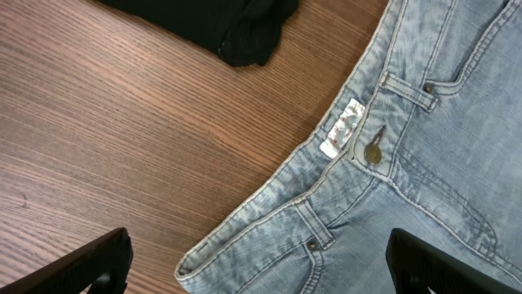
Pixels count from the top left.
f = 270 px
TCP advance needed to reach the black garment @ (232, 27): 11.7 cm.
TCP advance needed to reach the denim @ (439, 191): 13.2 cm.
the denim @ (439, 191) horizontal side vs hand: Right.
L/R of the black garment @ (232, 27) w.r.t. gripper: Left.
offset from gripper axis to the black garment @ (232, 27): Left 1.8 cm, then up 6.7 cm.
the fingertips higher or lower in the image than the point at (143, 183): Lower.
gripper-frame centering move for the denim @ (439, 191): Right 16.7 cm, then down 7.2 cm.
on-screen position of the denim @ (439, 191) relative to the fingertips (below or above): Above.
